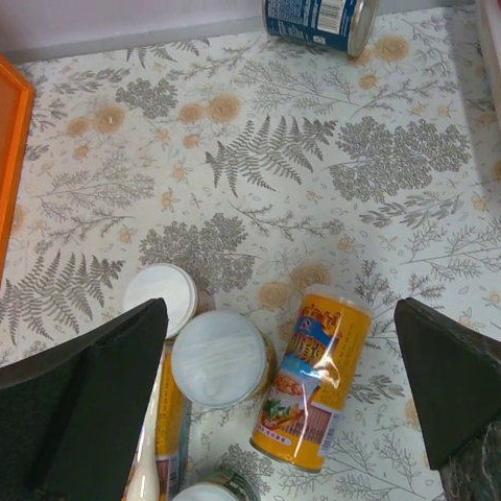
If a banner gradually covered the image from the bottom up, which of the yellow-orange can near <294, 430> or the blue can near <338, 25> would be hidden first? Format: JSON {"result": "the yellow-orange can"}
With y pointing up, when moving the mouse from the yellow-orange can near <294, 430> to the blue can near <338, 25>, is the vertical offset positive or negative? Format: JSON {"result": "positive"}
